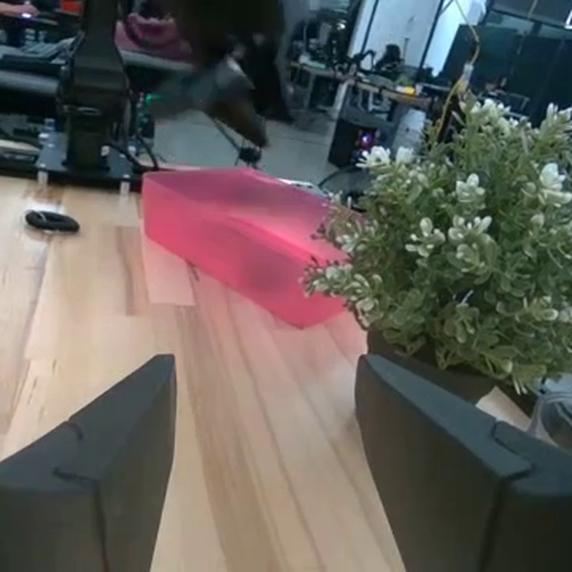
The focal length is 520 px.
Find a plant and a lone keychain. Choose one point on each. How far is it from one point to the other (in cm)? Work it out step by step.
Plant: at (498, 239), depth: about 24.1 cm
Lone keychain: at (51, 221), depth: about 55.3 cm
Difference across the image: about 31.6 cm
Depth difference = 55.3 - 24.1 = 31.2 cm
Straight-line distance = sqrt(difference across the image^2 + depth difference^2) = sqrt(31.6^2 + 31.2^2) = 44.4 cm
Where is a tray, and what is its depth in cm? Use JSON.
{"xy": [243, 239], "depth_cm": 48.5}
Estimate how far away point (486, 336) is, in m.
0.251
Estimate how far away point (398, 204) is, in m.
0.272
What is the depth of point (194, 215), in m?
0.523
